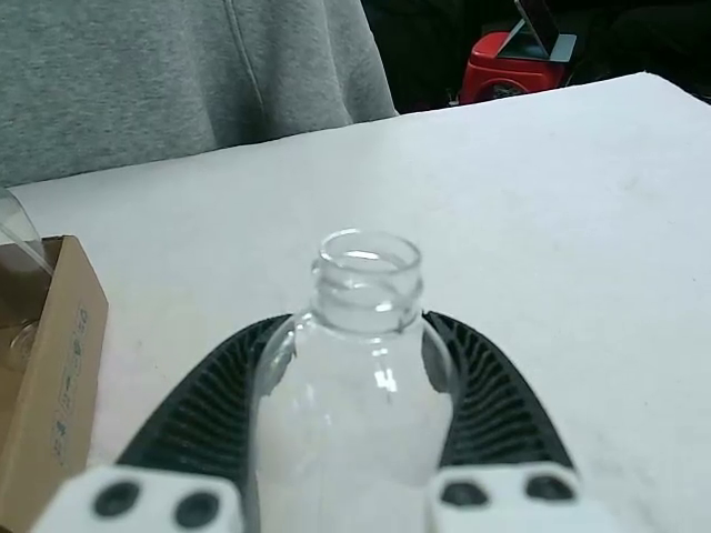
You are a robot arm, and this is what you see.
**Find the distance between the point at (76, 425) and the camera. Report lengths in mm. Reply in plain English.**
From where the picture was taken, the point at (76, 425) is about 210 mm away.

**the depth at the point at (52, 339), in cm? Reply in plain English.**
From where the picture was taken, the point at (52, 339) is about 20.6 cm away.

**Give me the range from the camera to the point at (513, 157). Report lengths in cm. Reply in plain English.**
The distance from the camera to the point at (513, 157) is 41.7 cm.

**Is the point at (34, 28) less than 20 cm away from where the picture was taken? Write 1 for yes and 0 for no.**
0

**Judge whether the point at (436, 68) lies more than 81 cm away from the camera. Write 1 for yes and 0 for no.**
1

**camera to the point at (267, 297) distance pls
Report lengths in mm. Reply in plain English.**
The point at (267, 297) has a depth from the camera of 293 mm.

